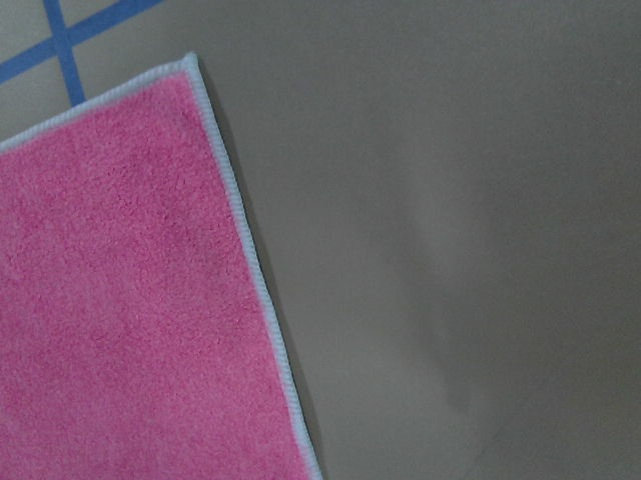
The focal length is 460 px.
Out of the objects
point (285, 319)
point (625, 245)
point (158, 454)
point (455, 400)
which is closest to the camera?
point (625, 245)

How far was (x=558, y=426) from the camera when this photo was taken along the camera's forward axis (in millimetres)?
177

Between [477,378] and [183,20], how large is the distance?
0.646ft

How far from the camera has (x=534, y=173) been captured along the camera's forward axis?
0.167 metres

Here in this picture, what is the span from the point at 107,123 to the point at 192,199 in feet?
0.180

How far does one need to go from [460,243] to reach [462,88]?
58 millimetres

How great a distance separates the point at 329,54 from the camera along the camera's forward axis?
7.31 inches

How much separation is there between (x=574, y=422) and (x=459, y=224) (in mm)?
87

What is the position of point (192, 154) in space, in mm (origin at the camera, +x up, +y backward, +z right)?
(38, -208, -58)

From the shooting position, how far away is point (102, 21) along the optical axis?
0.712 feet

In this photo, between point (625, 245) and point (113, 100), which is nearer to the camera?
point (625, 245)

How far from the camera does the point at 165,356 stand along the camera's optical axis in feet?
0.739

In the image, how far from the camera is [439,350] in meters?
0.187

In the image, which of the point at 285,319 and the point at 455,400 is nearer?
the point at 455,400

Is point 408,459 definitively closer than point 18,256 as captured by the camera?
Yes

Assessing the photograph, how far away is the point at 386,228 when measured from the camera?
7.38 inches

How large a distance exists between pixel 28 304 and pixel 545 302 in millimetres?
250

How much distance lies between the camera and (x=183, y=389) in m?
0.225

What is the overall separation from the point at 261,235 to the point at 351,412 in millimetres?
88

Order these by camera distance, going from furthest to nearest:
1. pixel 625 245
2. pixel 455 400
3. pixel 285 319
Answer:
pixel 285 319 → pixel 455 400 → pixel 625 245

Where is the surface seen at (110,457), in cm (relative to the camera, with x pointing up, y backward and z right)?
(-11.6, -24.4, -11.1)

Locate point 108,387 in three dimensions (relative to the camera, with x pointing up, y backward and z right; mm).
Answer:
(-77, -239, -110)

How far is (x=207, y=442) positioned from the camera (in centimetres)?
22.5
